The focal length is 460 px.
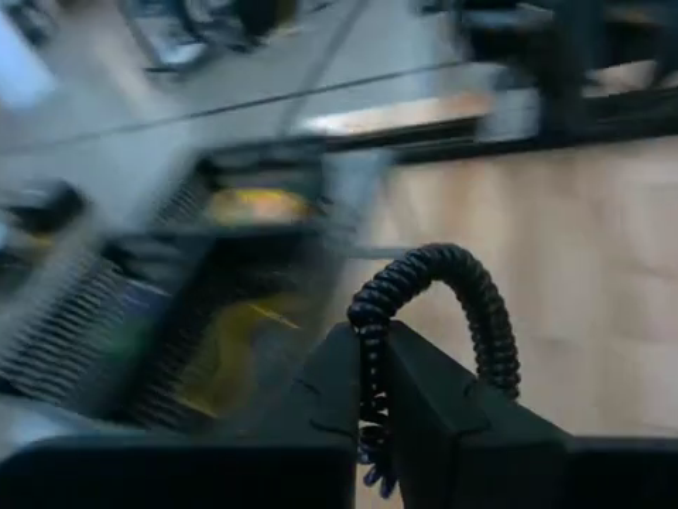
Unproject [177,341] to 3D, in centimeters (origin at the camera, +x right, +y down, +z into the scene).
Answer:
(-10.8, 5.8, 30.1)

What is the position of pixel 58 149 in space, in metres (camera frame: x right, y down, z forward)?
(-2.379, -0.893, 3.810)

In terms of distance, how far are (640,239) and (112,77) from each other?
5126 mm

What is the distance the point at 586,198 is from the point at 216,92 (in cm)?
334.8

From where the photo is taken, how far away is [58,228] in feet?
9.002

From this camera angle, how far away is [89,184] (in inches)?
121.95

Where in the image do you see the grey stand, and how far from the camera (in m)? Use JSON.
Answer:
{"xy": [45, 332], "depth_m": 0.329}

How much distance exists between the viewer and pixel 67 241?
2.639 metres

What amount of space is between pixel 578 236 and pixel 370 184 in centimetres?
22.1

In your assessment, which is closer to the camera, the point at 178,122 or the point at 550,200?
the point at 550,200

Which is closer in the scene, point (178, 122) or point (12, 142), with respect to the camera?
point (178, 122)

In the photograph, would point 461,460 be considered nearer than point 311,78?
Yes

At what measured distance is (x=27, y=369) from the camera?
31.5 cm

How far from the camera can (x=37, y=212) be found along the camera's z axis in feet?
8.666

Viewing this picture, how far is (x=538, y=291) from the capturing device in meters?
0.426

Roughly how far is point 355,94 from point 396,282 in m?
2.721

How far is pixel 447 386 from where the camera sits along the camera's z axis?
7.3 cm

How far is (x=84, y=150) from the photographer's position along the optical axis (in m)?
3.585
